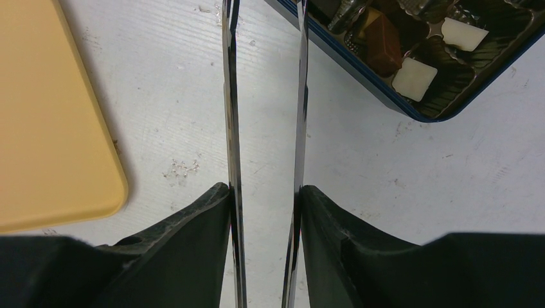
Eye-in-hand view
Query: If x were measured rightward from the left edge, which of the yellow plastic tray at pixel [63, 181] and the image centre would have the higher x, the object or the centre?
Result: The centre.
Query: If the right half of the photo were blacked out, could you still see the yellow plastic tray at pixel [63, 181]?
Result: Yes.
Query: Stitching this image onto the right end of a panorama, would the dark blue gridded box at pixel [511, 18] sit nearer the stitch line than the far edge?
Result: No.
